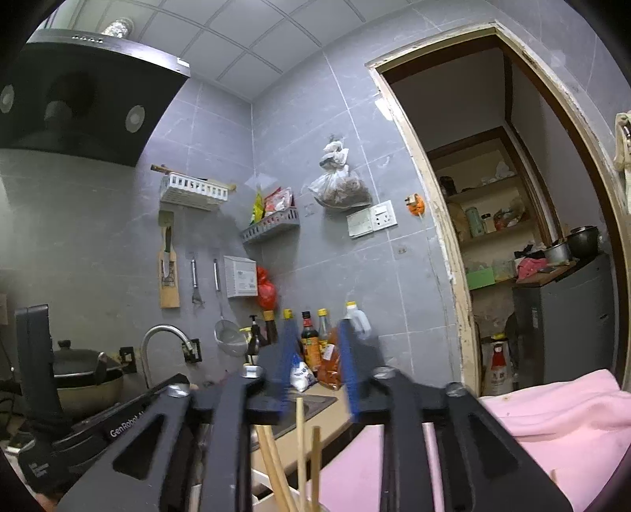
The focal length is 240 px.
distance camera to the spot at (301, 59): 103.0 centimetres
measured depth of the spot at (364, 165): 81.8 centimetres
Euclidean the spot at (276, 290)–the spot at (204, 117): 95.2 centimetres
range to the spot at (296, 193): 100.4 centimetres
